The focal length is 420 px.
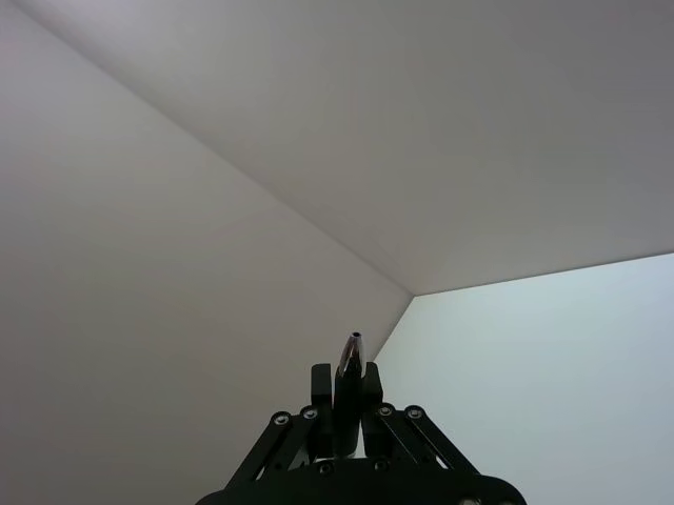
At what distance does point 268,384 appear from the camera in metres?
0.75

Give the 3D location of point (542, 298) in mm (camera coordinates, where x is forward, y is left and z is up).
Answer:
(470, -234, -51)

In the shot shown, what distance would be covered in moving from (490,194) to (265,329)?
48.7cm

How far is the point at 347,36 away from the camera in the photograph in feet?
1.15

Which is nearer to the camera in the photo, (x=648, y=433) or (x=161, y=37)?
(x=648, y=433)

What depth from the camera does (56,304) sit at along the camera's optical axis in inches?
26.31

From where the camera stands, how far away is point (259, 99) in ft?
1.70

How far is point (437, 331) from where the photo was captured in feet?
2.12

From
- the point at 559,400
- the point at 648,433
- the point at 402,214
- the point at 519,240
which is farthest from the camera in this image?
the point at 402,214

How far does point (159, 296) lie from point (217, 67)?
399mm

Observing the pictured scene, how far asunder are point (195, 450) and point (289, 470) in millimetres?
685

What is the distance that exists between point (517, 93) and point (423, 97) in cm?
8.4

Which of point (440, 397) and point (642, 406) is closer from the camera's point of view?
point (642, 406)

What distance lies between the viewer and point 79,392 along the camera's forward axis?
659mm

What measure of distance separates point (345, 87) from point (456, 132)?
4.62 inches

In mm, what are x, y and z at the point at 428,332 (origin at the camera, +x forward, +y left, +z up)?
(674, -148, -130)

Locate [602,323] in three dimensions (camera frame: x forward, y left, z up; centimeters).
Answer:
(36.9, -23.8, -6.3)

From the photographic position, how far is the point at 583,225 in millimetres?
388

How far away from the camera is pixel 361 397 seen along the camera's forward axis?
0.15m

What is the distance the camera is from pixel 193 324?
28.62 inches

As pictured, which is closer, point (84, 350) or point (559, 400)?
point (559, 400)

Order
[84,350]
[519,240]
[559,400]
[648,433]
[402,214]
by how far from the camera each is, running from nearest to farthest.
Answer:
[648,433]
[559,400]
[519,240]
[402,214]
[84,350]

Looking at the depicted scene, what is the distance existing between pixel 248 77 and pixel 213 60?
0.174 feet
